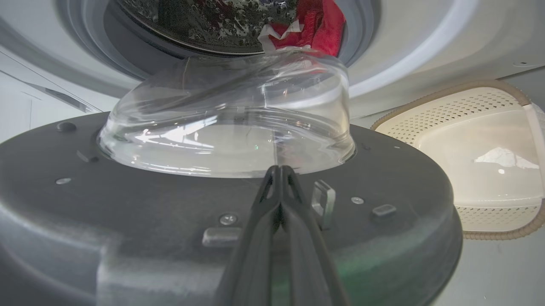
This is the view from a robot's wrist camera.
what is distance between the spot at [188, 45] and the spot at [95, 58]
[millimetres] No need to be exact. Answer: About 131mm
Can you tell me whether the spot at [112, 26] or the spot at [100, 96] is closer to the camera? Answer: The spot at [112, 26]
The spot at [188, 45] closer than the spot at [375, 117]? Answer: Yes
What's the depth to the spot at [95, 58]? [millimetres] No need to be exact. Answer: About 258mm
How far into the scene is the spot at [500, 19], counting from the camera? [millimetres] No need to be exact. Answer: About 169mm
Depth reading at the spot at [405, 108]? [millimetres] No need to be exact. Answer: About 383mm
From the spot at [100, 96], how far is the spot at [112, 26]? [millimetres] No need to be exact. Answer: About 198mm
